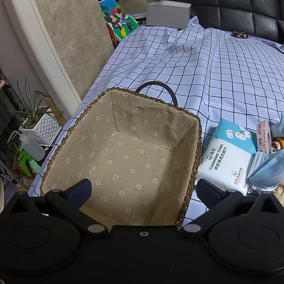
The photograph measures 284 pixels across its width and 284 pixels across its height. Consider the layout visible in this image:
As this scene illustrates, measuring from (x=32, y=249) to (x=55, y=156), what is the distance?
188 mm

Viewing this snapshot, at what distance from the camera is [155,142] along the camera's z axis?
337 millimetres

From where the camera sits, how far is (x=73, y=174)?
0.803 ft

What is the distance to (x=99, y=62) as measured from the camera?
2.065ft

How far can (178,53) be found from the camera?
52.0 cm

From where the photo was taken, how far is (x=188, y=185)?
0.21 meters

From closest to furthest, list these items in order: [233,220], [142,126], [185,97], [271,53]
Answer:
[233,220] → [142,126] → [185,97] → [271,53]

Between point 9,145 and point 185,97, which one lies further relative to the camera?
point 9,145

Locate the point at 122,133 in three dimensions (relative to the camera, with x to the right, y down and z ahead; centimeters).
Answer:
(-4.3, -1.9, 34.9)

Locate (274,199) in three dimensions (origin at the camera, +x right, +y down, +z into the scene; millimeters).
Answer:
(77, 34, 68)

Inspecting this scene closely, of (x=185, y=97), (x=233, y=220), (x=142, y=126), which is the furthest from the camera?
(x=185, y=97)

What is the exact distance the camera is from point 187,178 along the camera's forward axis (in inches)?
8.42

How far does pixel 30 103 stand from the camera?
0.54 m

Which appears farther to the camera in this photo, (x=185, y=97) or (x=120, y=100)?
(x=185, y=97)

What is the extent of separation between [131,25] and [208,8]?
602 mm

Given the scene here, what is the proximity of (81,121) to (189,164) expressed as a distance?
178 millimetres

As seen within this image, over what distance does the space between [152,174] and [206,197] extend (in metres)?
0.19

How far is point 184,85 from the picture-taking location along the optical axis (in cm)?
40.1

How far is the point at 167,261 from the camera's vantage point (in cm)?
4.3

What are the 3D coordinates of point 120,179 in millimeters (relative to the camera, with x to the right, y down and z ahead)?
(-40, 70, 292)

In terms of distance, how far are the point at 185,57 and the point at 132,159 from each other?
1.291 feet

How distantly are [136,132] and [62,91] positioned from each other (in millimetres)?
332

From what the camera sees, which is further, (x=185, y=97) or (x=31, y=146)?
(x=31, y=146)
